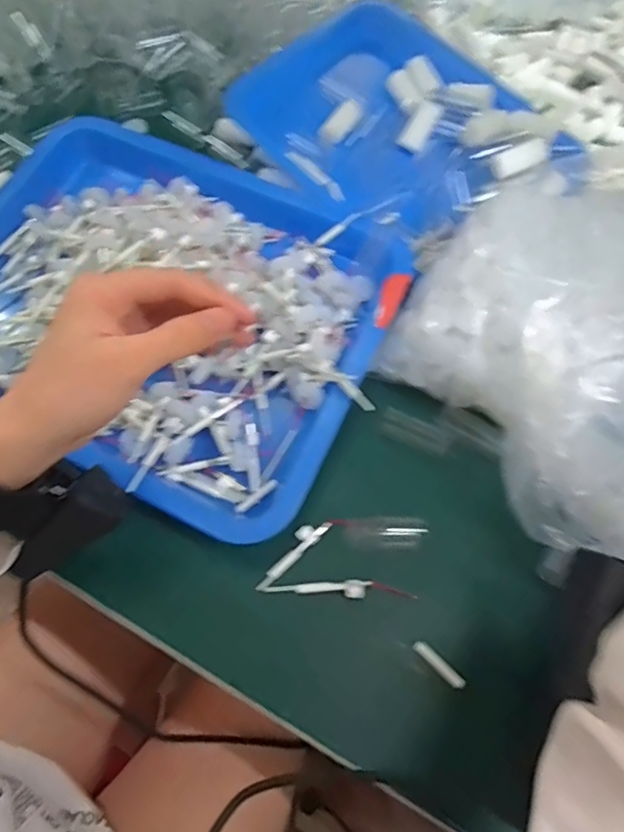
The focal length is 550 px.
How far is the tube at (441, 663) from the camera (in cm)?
32.0
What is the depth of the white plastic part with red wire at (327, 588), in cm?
33.9
